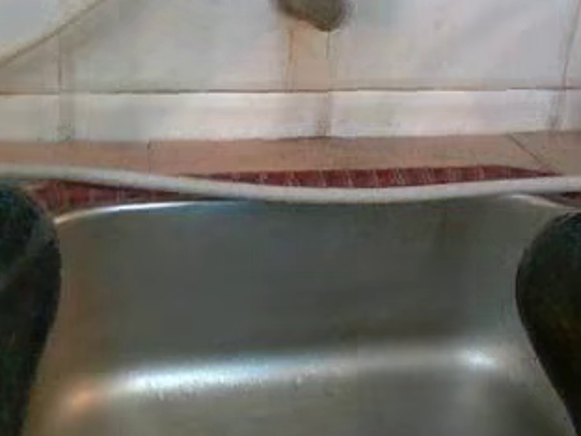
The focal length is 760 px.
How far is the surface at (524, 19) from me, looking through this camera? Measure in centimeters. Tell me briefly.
Somewhere near 57.7 centimeters.
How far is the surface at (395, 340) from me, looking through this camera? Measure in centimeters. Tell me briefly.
Somewhere near 56.2 centimeters.
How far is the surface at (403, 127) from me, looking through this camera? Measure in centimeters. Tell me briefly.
Somewhere near 58.9 centimeters.
